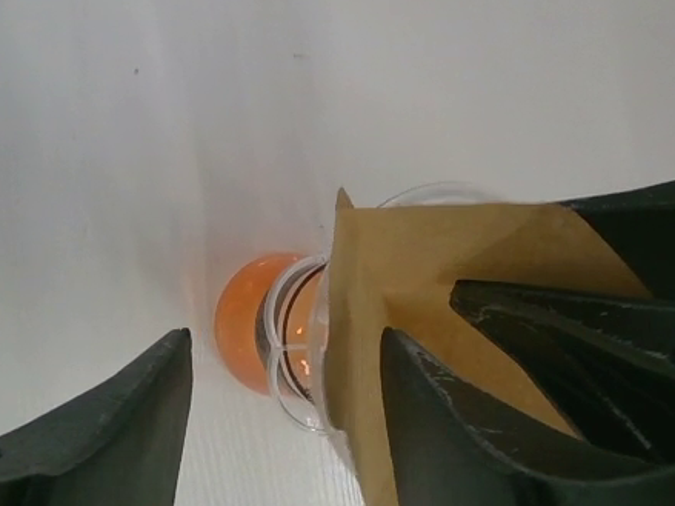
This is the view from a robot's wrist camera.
- Tell me by how much point x=397, y=194 is farther from the camera than point x=57, y=231. (in centimeters)
- 7.8 cm.
- please estimate depth for point x=266, y=39
(in centimeters)
- 39.0 cm.
- Tell me the distance between the camera and point x=39, y=23. (in centimeters)
- 34.1 cm.
- Which of these is closer to the viewer: point x=237, y=297 or point x=631, y=222?
- Point x=631, y=222.
- Is point x=588, y=369 less than 21 cm from the camera?
- Yes.
